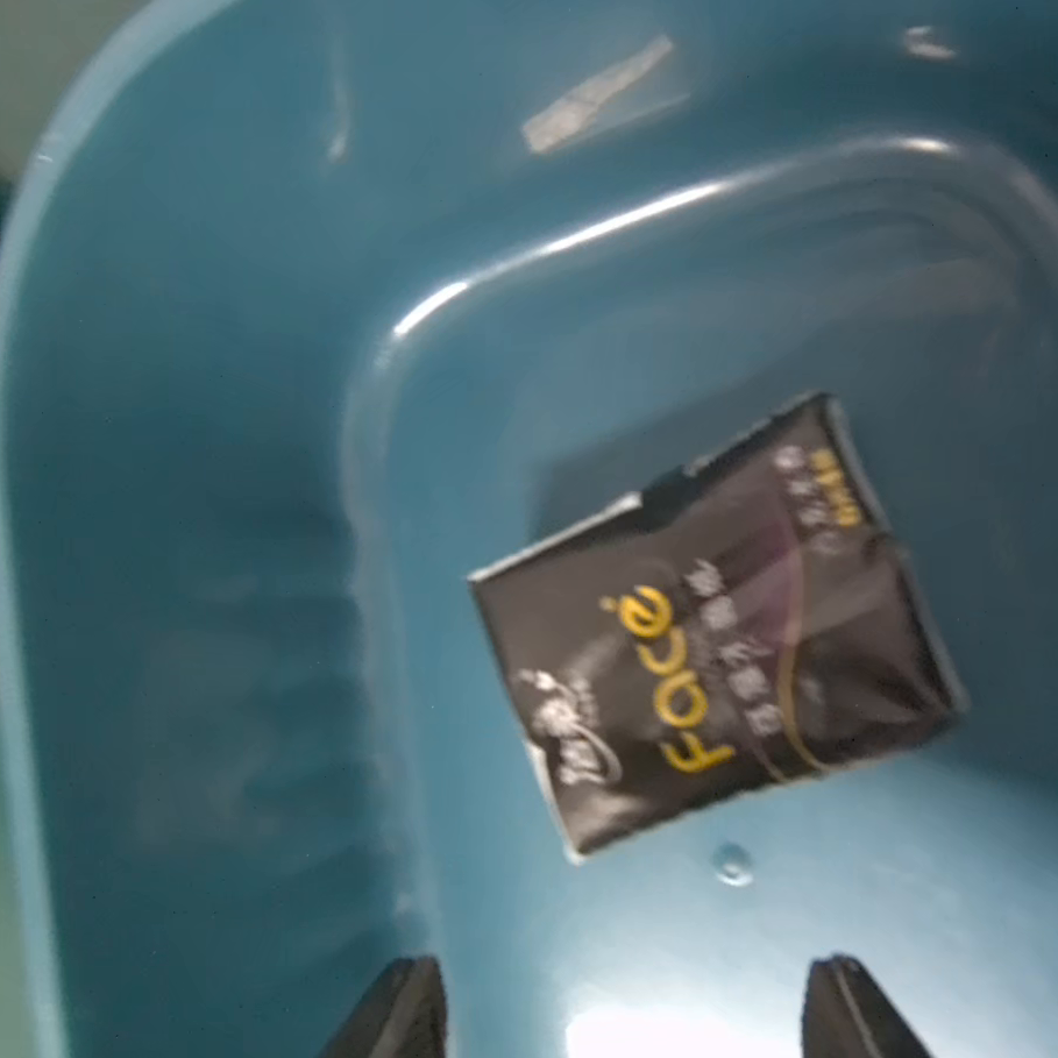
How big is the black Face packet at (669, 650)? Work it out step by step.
True size ~ 6.1 cm
Endpoints: (518, 714), (904, 553)
Apparent size = sqrt((904 - 518)**2 + (714 - 553)**2) = 418 px
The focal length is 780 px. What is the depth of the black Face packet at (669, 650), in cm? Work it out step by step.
Depth = focal length * true size / apparent size = 780 * 6.1 / 418 = 11.4 cm
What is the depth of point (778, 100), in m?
0.121
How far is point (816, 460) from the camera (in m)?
0.107
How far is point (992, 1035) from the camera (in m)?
0.120
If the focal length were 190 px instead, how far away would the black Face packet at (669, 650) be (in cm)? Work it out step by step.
Depth = focal length * true size / apparent size = 190 * 6.1 / 418 = 2.8 cm
